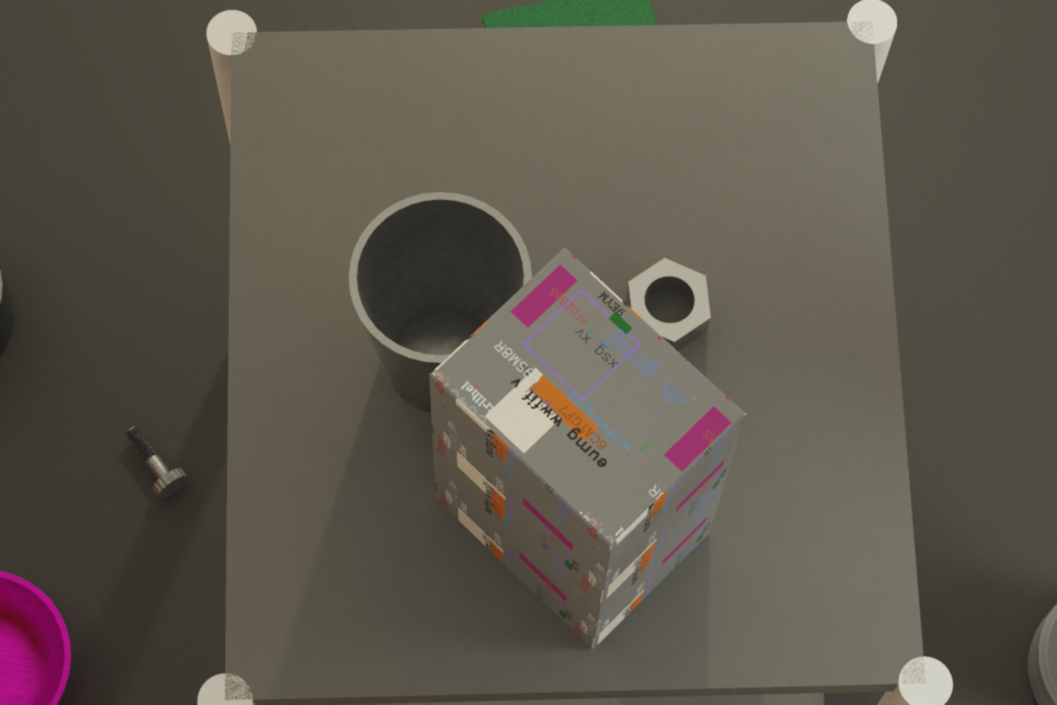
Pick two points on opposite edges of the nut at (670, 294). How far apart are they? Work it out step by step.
Actual size ≈ 3.5 cm
Edges: (645, 271), (707, 328)
Apparent size = √((707 − 645)² + (328 − 271)²) = 84 px
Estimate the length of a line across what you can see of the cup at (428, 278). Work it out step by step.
Actual size ≈ 7.1 cm
Edges: (375, 350), (485, 204)
Apparent size = √((485 − 375)² + (350 − 204)²) = 183 px
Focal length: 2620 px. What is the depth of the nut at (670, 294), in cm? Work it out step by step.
Depth = focal length × actual size / apparent size = 2620 × 3.5 / 84 = 109.2 cm
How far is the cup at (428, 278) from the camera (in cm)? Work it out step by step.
Depth = focal length × actual size / apparent size = 2620 × 7.1 / 183 = 101.7 cm
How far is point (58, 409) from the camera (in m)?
1.40
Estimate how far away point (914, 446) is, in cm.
140.1
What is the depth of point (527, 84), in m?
1.13
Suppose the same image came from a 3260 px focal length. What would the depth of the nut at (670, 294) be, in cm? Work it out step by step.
Depth = focal length × actual size / apparent size = 3260 × 3.5 / 84 = 135.8 cm
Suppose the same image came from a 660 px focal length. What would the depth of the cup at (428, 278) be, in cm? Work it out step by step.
Depth = focal length × actual size / apparent size = 660 × 7.1 / 183 = 25.6 cm
